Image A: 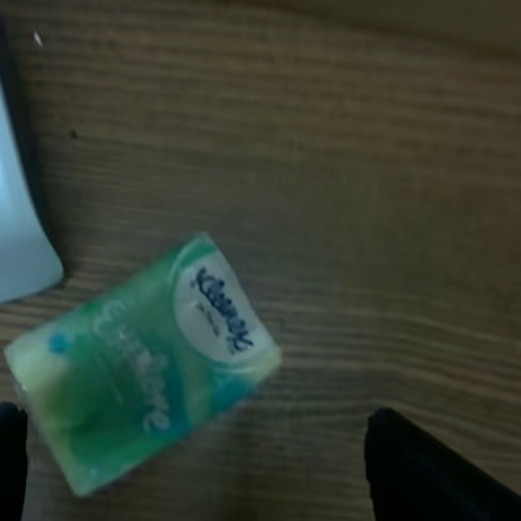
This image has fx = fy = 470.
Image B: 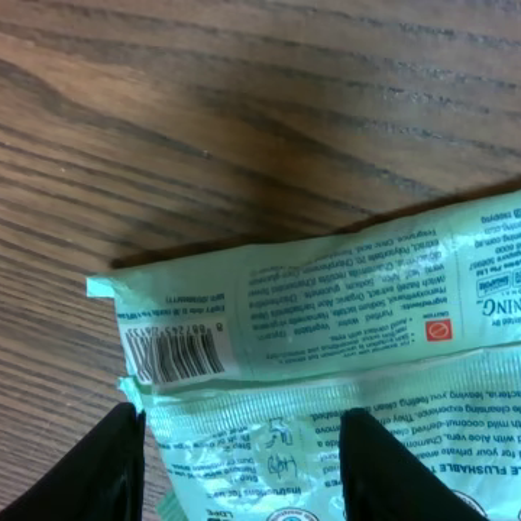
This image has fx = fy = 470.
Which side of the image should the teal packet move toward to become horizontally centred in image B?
left
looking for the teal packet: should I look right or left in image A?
left
